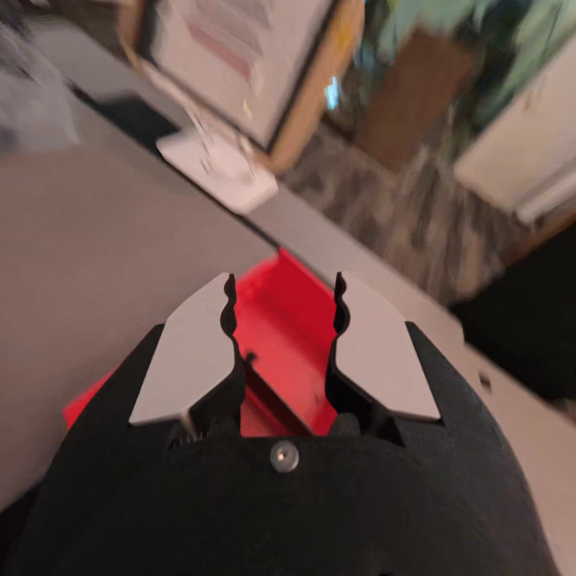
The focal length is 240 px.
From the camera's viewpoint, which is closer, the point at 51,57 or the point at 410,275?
the point at 51,57

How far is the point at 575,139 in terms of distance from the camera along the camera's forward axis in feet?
8.48

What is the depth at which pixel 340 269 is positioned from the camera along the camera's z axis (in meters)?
0.52

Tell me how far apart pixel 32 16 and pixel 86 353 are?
3.05 meters

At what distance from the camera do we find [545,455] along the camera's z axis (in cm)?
50.1

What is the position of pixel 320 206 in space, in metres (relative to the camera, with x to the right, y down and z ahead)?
(0.248, -0.621, 1.843)

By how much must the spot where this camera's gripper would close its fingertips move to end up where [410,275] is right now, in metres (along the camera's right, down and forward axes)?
(0.910, -0.088, 1.652)

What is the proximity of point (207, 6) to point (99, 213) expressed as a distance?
33.3 cm

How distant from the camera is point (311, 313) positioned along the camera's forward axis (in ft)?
1.25

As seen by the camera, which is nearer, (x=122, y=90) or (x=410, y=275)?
(x=122, y=90)

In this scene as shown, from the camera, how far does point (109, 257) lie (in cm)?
36.1

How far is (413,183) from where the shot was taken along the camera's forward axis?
2.66m

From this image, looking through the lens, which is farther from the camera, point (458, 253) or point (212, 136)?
point (458, 253)

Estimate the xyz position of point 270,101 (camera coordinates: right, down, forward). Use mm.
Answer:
(-25, -271, 351)

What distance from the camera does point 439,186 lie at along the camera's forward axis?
2.89 metres

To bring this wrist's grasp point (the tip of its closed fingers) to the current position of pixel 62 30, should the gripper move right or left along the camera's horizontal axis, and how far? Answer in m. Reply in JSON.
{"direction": "left", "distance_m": 0.548}

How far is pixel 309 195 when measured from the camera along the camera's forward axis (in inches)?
73.45

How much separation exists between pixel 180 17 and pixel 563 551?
3.406ft

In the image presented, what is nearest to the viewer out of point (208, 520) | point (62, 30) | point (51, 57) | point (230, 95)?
point (208, 520)

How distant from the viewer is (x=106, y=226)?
383 mm

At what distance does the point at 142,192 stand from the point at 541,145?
4.13 meters

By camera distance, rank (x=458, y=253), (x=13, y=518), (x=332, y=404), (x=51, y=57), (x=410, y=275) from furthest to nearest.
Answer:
(x=458, y=253) > (x=410, y=275) > (x=51, y=57) > (x=13, y=518) > (x=332, y=404)

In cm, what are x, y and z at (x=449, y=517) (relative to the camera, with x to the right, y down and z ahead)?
(2.8, 4.0, 4.2)

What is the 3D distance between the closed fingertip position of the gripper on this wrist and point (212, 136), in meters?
0.56

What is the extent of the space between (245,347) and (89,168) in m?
0.42

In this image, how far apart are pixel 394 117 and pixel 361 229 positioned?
3.924ft

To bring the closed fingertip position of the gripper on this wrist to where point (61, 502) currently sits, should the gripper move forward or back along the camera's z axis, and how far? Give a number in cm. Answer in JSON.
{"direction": "back", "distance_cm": 9.8}
